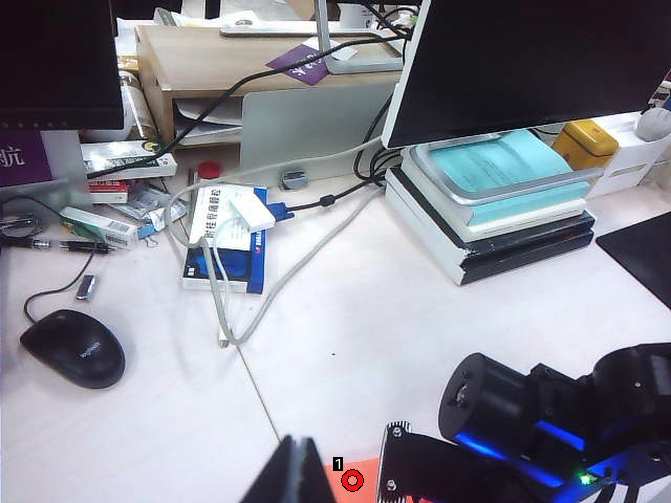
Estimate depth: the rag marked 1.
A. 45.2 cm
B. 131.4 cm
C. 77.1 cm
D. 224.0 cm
A
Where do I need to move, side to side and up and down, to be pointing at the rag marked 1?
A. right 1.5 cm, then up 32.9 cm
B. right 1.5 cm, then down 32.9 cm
B
